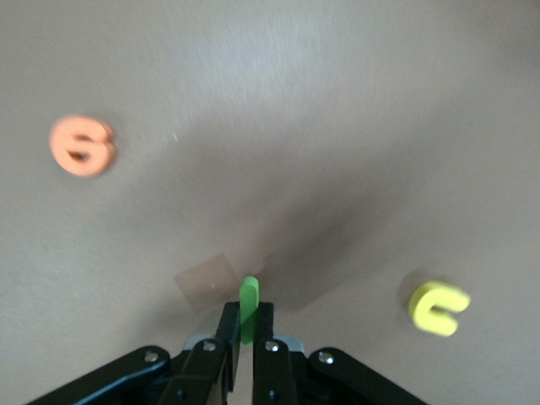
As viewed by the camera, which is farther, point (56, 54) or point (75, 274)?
point (75, 274)

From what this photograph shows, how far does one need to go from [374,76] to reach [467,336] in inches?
5.65

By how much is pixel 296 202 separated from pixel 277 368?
7.8cm

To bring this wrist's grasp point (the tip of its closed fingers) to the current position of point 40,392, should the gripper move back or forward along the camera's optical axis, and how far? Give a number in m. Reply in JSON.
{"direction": "forward", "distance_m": 0.021}

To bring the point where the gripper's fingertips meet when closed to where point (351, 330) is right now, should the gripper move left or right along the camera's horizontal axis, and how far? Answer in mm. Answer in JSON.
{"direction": "right", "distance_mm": 53}

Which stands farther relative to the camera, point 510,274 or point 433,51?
point 510,274

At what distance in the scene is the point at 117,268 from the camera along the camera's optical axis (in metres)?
0.168

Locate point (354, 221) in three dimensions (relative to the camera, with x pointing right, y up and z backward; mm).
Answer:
(41, -9, -161)

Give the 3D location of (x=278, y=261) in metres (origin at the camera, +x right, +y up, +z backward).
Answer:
(0.003, -0.029, -0.166)

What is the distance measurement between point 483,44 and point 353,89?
0.195ft

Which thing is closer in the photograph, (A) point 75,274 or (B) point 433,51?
(B) point 433,51

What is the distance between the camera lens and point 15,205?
162 millimetres

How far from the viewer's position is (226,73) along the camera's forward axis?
0.147 meters

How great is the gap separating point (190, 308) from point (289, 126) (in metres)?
0.106

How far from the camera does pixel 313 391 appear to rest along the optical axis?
107mm

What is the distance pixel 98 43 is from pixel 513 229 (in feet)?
0.708

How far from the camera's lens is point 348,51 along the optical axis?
14.5 centimetres

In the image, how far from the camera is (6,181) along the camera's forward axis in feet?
0.523

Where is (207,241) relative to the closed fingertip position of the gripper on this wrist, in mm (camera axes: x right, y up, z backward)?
(-21, 41, 0)

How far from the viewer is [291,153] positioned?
0.154 meters

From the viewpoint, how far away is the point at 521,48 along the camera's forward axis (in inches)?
5.64

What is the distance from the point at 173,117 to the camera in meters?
0.152

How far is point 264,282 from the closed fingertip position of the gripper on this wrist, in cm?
2.1

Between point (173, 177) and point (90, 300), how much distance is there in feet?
0.268

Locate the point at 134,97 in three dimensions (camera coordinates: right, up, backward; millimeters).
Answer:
(-64, 49, -150)
